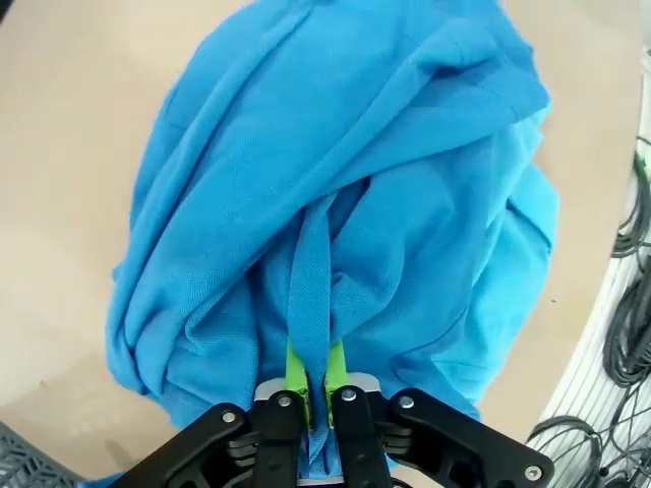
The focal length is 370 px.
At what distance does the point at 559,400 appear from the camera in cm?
43.2

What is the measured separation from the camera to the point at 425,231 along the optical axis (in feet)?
0.520

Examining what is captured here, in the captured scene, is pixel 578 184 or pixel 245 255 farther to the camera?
pixel 578 184

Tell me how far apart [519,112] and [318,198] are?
107mm

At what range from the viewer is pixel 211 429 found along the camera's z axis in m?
0.090

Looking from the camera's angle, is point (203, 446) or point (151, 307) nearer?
point (203, 446)

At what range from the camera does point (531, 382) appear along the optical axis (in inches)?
10.43

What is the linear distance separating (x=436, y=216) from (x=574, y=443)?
0.561 m

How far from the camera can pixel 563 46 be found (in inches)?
9.52

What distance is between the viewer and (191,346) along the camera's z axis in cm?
15.2

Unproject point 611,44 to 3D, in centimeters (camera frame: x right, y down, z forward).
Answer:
(28.7, -20.4, 24.7)

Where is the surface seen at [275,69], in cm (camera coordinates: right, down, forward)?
(-2.6, -9.0, 17.1)

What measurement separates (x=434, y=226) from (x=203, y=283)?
102 mm

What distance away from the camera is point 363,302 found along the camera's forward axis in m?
0.139

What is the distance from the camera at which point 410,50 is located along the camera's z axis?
0.159 metres

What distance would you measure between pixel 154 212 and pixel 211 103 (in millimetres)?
61

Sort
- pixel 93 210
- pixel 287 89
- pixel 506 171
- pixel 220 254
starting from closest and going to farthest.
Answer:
1. pixel 220 254
2. pixel 287 89
3. pixel 506 171
4. pixel 93 210

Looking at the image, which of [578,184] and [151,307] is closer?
[151,307]

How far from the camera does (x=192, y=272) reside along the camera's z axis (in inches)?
5.64

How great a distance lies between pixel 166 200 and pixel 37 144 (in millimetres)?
162

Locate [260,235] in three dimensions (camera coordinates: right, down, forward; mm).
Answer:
(-26, -5, 142)

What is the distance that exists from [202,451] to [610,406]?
668mm

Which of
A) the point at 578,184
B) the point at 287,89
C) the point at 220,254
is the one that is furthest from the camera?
the point at 578,184
